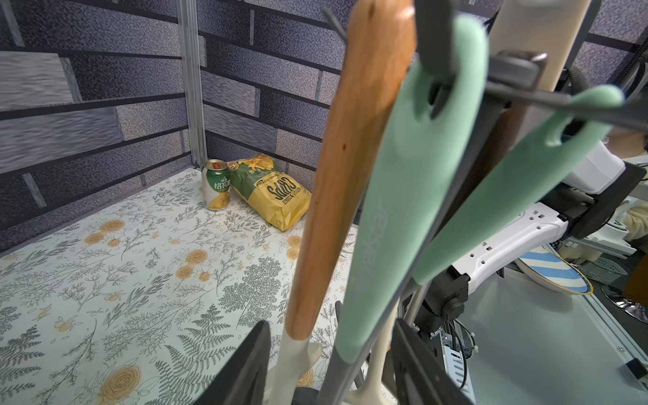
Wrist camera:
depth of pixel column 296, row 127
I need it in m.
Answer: Roughly 0.689 m.
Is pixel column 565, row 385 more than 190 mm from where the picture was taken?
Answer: Yes.
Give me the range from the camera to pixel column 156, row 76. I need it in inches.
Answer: Roughly 23.9 in.
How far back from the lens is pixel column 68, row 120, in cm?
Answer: Roughly 46.3 cm.
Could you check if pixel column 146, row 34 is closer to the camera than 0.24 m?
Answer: No.
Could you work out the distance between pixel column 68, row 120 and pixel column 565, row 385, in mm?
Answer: Roughly 1092 mm.
